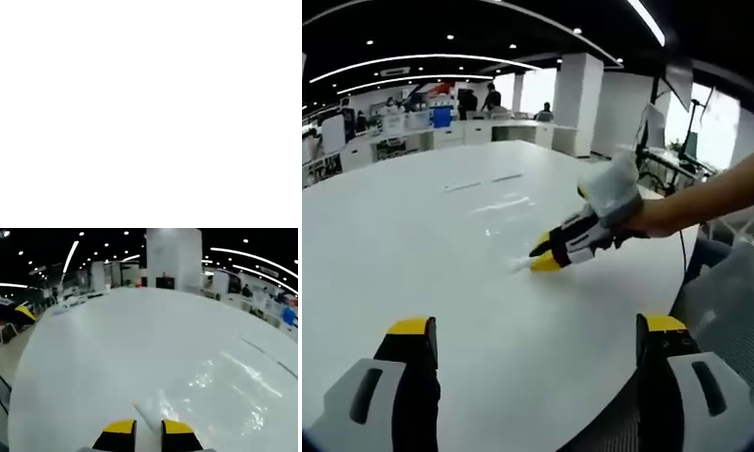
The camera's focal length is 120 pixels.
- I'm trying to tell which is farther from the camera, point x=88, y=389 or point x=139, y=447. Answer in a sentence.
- Point x=88, y=389 is farther.
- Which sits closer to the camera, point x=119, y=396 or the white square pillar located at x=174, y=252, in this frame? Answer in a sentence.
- Point x=119, y=396 is nearer.
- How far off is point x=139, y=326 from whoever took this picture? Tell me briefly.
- Somewhere near 340 millimeters.
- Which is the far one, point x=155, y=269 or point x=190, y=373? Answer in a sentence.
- I'd go with point x=155, y=269.
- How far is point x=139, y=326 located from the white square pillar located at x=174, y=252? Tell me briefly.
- 2128 millimeters or so.
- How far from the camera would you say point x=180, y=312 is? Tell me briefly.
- Estimated at 457 millimeters.
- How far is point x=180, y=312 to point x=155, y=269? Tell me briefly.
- Close to 2091 millimeters.
